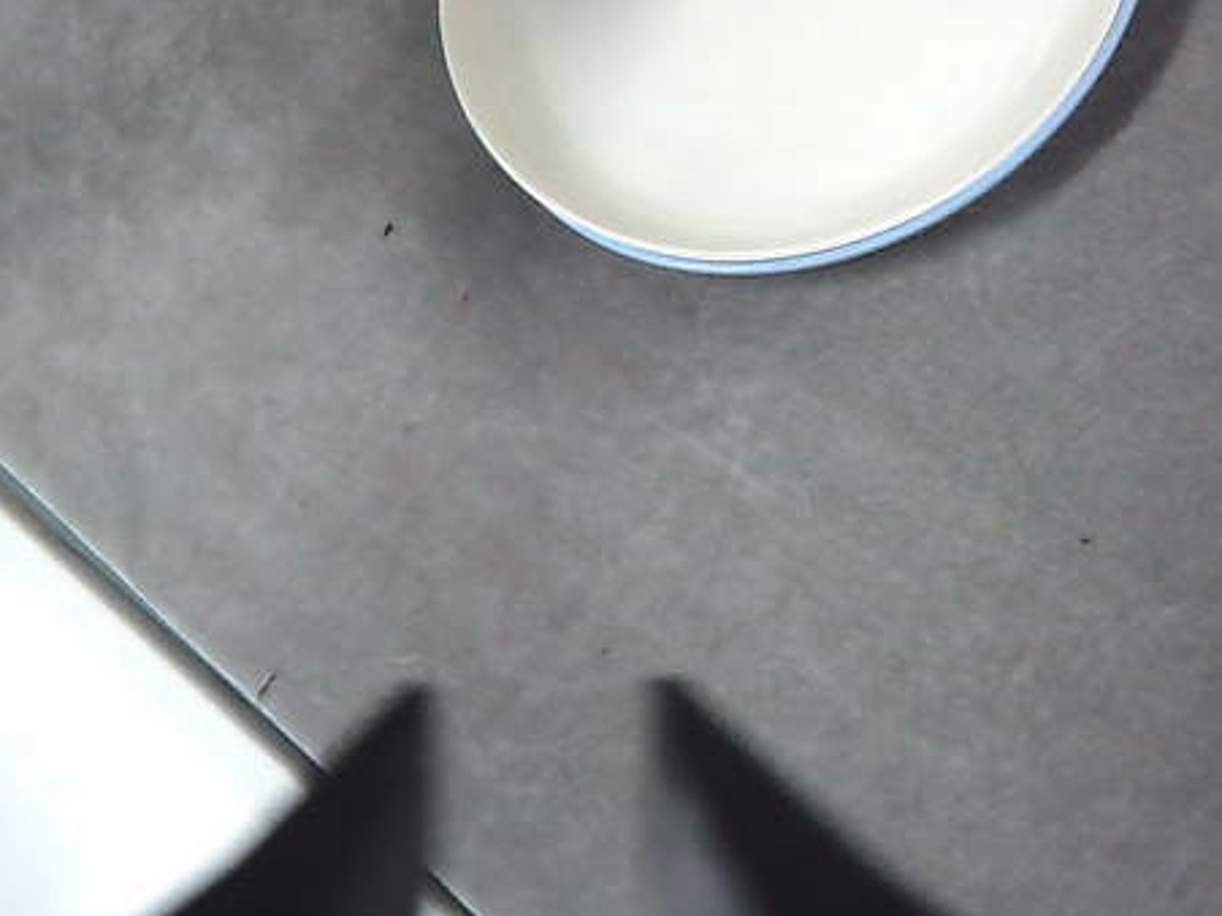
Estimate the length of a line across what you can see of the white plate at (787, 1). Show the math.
True size ≈ 20.4 cm
Opposite edges: (440, 28), (1125, 28)
Size in the image = 1125 − 440 = 685 px
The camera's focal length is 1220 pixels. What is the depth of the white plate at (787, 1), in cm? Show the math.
Distance = focal length × true size / size in the image = 1220 × 20.4 / 685 = 36.3 cm
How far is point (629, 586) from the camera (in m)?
0.353
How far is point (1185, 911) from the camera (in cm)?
28.0
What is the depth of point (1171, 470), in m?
0.306
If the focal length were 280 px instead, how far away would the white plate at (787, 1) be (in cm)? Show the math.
Distance = focal length × true size / size in the image = 280 × 20.4 / 685 = 8.3 cm
